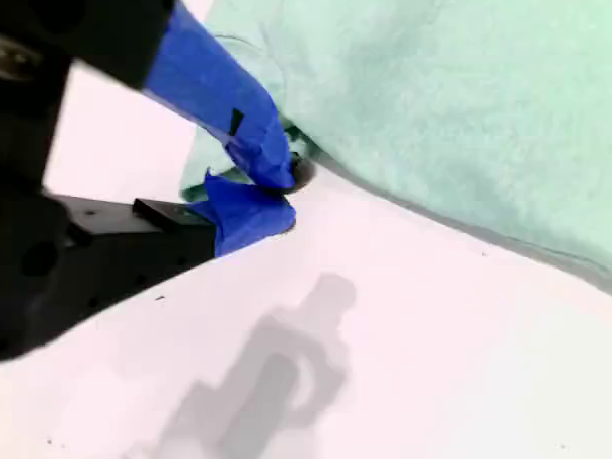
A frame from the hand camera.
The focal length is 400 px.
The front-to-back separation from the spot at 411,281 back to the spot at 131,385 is 3 cm.
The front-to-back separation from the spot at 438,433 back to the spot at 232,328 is 4 cm.
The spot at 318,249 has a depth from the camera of 18 cm.
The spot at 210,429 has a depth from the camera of 16 cm.
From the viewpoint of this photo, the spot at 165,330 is 19 cm away.
